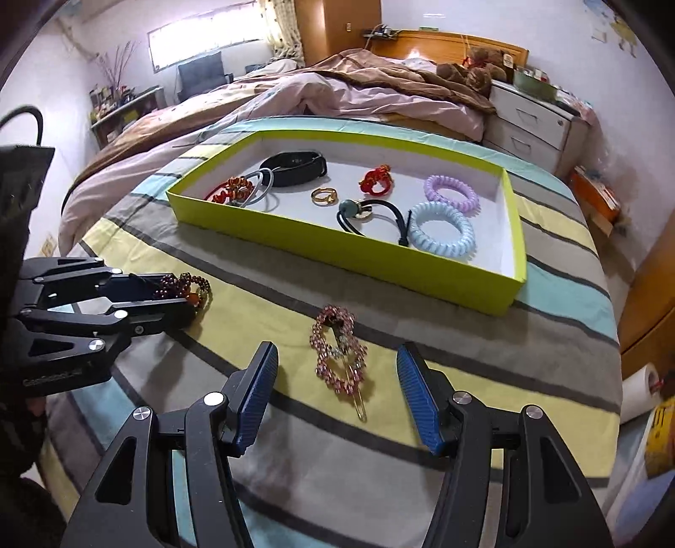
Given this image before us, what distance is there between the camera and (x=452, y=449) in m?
0.061

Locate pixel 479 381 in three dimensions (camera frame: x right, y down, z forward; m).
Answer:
(0.074, 0.051, 0.112)

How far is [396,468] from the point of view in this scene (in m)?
0.091

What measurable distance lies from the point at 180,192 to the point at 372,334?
215 millimetres

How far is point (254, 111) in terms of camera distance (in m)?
0.555

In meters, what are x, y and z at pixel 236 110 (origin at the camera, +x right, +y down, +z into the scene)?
(-0.286, -0.499, 0.588)

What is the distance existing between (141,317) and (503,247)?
234 millimetres

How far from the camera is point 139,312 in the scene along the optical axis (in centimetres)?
11.1

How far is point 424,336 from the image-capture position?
13.1cm

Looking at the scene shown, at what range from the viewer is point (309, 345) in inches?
5.26

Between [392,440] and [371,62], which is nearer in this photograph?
[392,440]

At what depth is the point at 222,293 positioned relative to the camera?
15.8cm

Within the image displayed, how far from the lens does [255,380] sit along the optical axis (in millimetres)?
89

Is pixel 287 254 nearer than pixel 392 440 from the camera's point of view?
No

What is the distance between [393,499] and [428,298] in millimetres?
110

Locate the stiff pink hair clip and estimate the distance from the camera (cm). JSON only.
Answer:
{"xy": [340, 358], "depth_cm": 12.7}

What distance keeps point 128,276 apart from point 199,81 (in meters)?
2.737

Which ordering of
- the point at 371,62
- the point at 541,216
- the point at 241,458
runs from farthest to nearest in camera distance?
the point at 371,62 > the point at 541,216 > the point at 241,458
